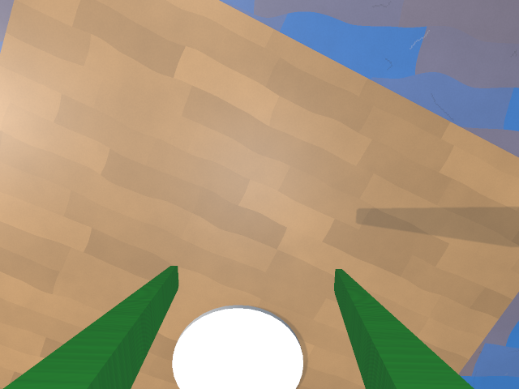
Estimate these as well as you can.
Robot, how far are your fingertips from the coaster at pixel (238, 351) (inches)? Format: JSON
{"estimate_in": 5.7}
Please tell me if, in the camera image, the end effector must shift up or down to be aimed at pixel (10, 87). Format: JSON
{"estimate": "up"}
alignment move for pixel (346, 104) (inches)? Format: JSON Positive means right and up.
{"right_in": 2.1, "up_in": 2.7}
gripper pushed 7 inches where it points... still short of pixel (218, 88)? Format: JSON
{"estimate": false}
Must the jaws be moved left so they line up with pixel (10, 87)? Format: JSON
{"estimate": true}
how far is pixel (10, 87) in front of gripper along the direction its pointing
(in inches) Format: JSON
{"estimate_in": 3.4}
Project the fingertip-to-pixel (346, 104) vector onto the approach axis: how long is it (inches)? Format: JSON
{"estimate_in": 3.9}
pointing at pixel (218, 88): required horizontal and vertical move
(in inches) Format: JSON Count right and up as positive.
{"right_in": -1.1, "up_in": 3.0}
